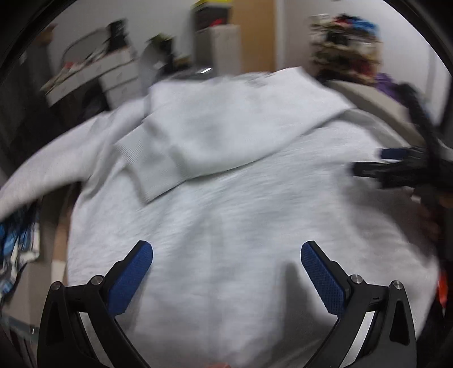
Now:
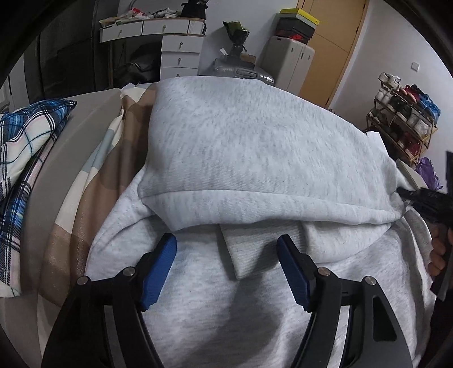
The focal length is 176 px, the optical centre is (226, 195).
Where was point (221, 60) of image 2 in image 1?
[160, 73]
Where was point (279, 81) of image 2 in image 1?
[219, 67]
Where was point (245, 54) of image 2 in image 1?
[180, 58]
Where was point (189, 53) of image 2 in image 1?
[129, 80]
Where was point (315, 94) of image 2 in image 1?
[262, 62]
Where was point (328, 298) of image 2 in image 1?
on the gripper
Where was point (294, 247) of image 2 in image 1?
on the gripper
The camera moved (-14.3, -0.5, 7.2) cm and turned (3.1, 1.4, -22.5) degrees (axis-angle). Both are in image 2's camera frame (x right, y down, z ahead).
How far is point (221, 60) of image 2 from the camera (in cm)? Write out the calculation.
Same point in image 1: (160, 73)
Lens distortion: too large to triangulate
Depth ≈ 120.4 cm
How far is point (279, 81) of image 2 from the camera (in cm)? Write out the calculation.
Same point in image 1: (219, 67)
Lens distortion: too large to triangulate
Depth ≈ 134.4 cm
